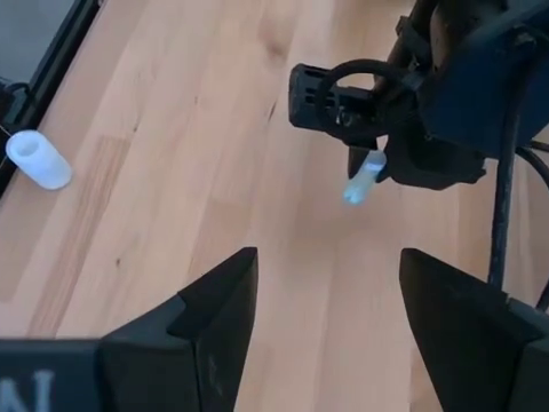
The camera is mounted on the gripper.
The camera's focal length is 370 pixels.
max dimension of the white cap at (33,153):
0.063 m
estimated width of the white cap at (33,153):
0.034 m
lens-to-white cap at (33,153) distance:
0.321 m
